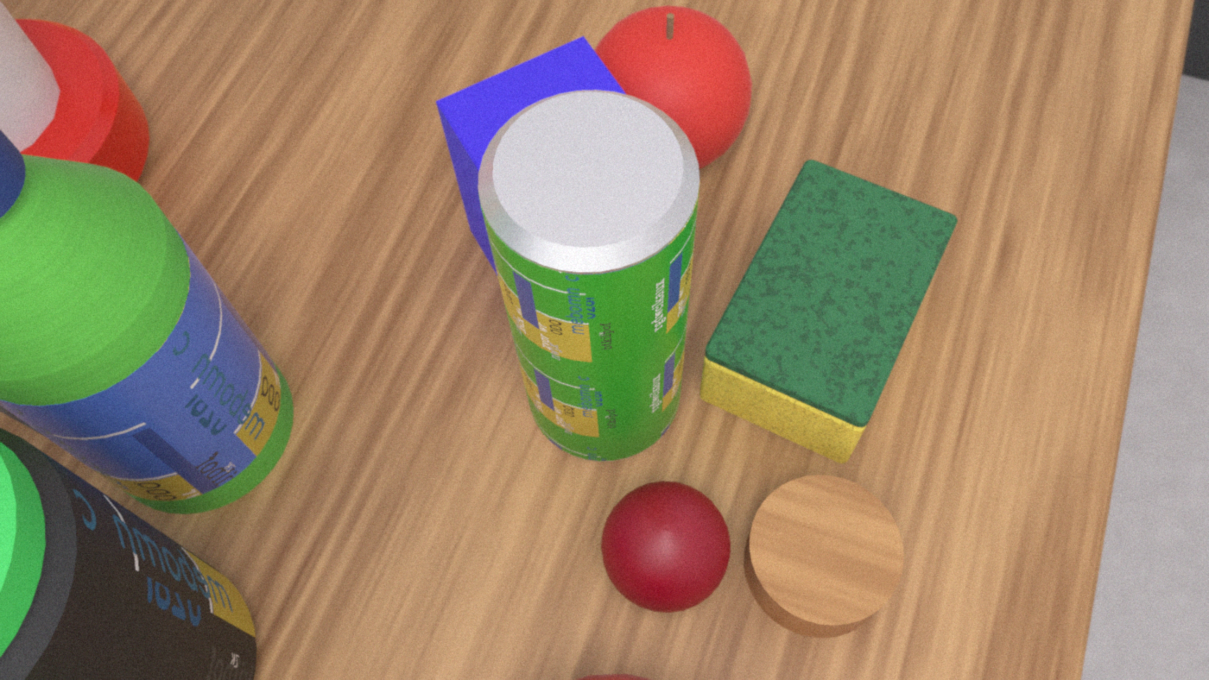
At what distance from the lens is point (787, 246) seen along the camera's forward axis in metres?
0.340

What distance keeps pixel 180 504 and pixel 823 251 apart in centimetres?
22.8

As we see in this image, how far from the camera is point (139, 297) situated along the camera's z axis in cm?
25.5

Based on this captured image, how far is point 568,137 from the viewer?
0.802 feet

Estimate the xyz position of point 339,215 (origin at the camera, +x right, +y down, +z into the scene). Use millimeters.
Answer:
(-103, -49, 398)

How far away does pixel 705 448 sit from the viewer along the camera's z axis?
35.0cm

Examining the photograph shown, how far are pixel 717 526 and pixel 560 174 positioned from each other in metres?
0.123

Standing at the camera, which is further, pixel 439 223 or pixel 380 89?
pixel 380 89

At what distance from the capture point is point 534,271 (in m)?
0.238

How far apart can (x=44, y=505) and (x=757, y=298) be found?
20.9 centimetres

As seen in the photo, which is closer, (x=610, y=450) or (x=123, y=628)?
(x=123, y=628)

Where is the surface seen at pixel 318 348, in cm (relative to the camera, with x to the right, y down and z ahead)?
(-10.4, 0.3, 37.2)

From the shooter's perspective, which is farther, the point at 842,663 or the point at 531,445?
the point at 531,445

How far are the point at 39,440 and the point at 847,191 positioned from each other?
11.60 inches

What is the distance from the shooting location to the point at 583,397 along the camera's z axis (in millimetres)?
297

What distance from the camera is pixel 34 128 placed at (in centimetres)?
37.2

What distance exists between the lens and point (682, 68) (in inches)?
13.93
